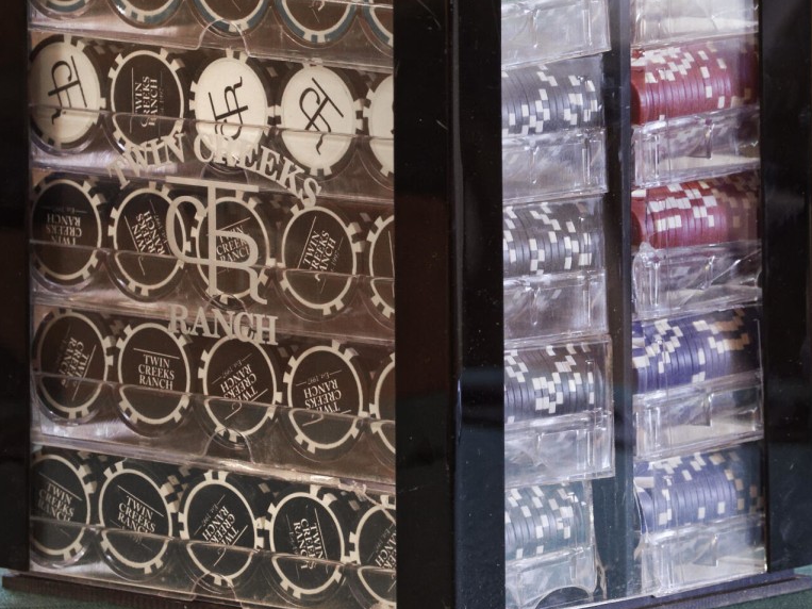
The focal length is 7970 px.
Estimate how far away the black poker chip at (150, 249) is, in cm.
259.2
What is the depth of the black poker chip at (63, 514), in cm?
261.9
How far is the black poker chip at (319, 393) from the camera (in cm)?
255.9
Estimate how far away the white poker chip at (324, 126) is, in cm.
255.7
